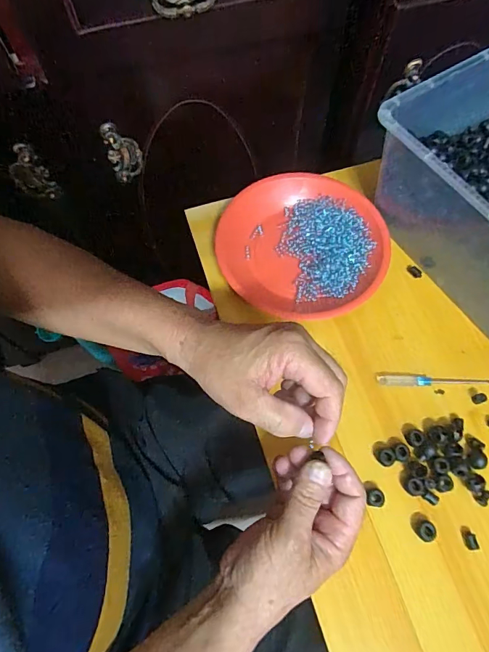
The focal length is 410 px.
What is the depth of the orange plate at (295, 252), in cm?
48.4
